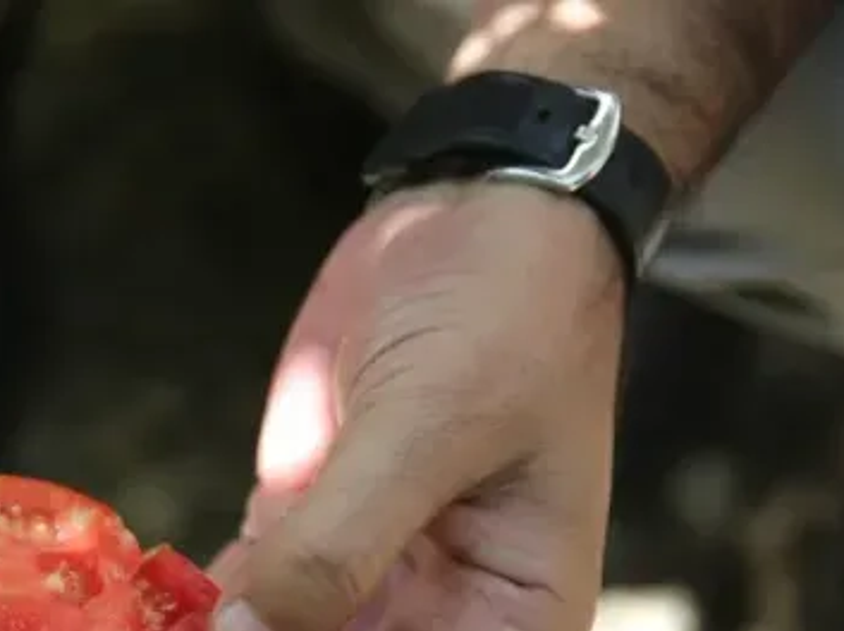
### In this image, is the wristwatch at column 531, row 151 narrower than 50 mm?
yes

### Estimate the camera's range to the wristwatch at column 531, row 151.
539 mm

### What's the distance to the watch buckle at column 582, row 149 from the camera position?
540 mm

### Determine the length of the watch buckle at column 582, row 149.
25 mm

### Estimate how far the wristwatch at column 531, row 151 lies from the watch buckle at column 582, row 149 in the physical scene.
11 mm

